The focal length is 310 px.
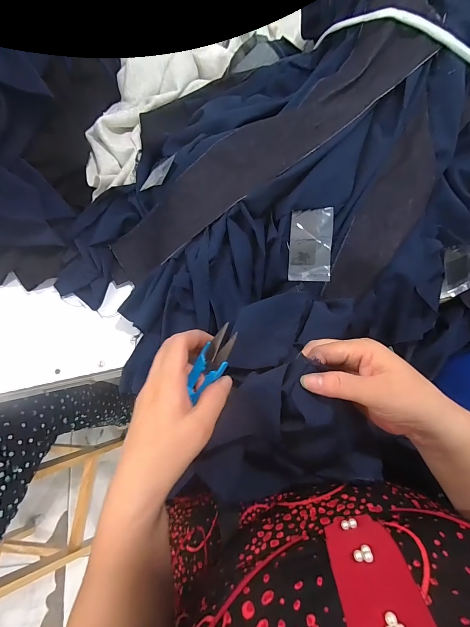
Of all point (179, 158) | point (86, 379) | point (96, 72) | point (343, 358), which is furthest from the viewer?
point (96, 72)

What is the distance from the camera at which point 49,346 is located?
496 mm

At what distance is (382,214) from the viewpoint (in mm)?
395

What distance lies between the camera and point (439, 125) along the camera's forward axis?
391mm

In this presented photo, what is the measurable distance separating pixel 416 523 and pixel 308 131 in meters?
0.401

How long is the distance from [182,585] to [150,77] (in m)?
0.817

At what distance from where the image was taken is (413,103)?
38.4 centimetres

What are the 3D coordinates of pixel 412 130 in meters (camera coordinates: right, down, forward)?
(0.223, -0.230, 0.392)

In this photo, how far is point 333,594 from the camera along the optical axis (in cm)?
18.5

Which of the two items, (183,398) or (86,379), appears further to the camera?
(86,379)

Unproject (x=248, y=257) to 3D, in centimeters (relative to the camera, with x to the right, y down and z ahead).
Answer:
(1.8, -7.6, 42.4)

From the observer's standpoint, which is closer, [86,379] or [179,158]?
[179,158]

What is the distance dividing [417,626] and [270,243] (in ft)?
1.174

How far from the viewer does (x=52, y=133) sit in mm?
505

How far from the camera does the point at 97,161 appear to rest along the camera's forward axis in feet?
1.794

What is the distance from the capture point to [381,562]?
194mm

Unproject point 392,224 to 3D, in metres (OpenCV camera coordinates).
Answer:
(0.200, -0.112, 0.397)

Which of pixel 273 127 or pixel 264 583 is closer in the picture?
pixel 264 583

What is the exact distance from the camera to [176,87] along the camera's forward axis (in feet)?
1.917

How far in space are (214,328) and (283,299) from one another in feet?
0.345

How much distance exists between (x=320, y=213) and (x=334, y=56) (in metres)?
0.224

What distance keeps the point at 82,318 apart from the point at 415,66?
570mm

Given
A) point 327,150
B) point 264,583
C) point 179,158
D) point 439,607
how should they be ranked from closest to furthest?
point 439,607 → point 264,583 → point 327,150 → point 179,158
